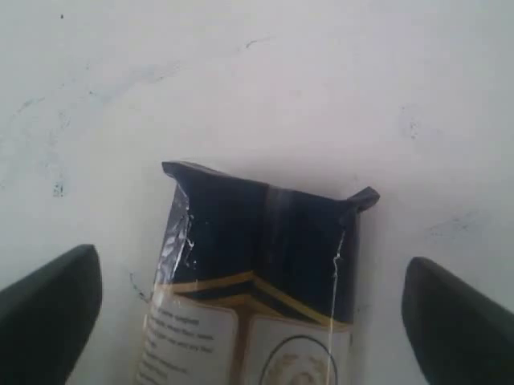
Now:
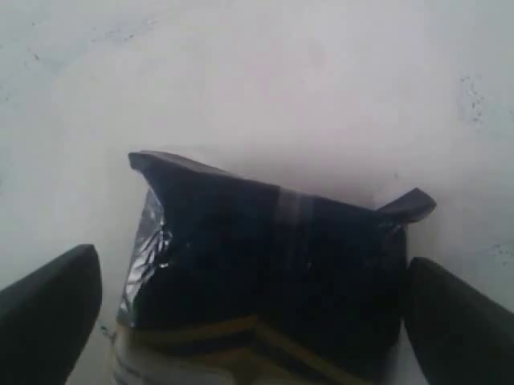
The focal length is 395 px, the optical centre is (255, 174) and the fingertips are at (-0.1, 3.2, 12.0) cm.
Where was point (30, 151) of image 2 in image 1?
[85, 162]
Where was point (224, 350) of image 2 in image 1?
[230, 295]
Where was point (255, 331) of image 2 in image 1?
[253, 282]
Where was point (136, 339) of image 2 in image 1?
[170, 290]
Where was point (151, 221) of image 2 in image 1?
[178, 210]
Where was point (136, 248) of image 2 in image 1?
[168, 229]
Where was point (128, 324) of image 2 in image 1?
[165, 280]
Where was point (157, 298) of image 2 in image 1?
[184, 262]
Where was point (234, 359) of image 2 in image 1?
[237, 302]
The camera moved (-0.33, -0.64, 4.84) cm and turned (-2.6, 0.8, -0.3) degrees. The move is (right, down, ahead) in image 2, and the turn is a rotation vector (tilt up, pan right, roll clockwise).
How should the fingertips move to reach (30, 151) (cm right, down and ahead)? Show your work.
Same point in image 1: (85, 162)
Lens distortion: small
With the camera's turn undone = (85, 162) rotated by (2.6, -0.8, 0.3) degrees = (78, 143)
Shift in x = 78 − 30 = 48 px
Pixels from centre = 78 − 255 = -177 px
Depth = (focal length × move right − pixels from centre × move ahead) ÷ shift = (395 × (-0.33) − (-177) × 4.84) ÷ 48 = (-130.35 − (-856.68)) ÷ 48 = 726.33 ÷ 48 = 15.1 cm
Right of the camera = (x − centre x) × depth ÷ focal length = (30 − 255) × 15.1 ÷ 395 = -8.6 cm
Down from the camera = (y − centre y) × depth ÷ focal length = (151 − 174) × 15.1 ÷ 395 = -0.9 cm
Offset = (right, down, depth) − fingertips = (-8.6, -0.9, 15.1) − (-0.1, 3.2, 12.0) = (-8.5, -4.1, 3.1) cm
Is that point where the fingertips would close? no
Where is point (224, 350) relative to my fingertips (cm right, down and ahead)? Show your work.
Same point in image 1: (230, 295)
Lens distortion: small
With the camera's turn undone = (230, 295) rotated by (2.6, -0.8, 0.3) degrees = (224, 276)
Shift in y = 276 − 350 = -74 px
Pixels from centre = 276 − 174 = 102 px
Depth = (focal length × move down − pixels from centre × move ahead) ÷ shift = (395 × (-0.64) − 102 × 4.84) ÷ (-74) = (-252.8 − 493.68) ÷ (-74) = -746.48 ÷ (-74) = 10.1 cm
Right of the camera = (x − centre x) × depth ÷ focal length = (224 − 255) × 10.1 ÷ 395 = -0.8 cm
Down from the camera = (y − centre y) × depth ÷ focal length = (350 − 174) × 10.1 ÷ 395 = 4.5 cm
Offset = (right, down, depth) − fingertips = (-0.8, 4.5, 10.1) − (-0.1, 3.2, 12.0) = (-0.7, 1.3, -1.9) cm
Is that point where the fingertips would close? yes
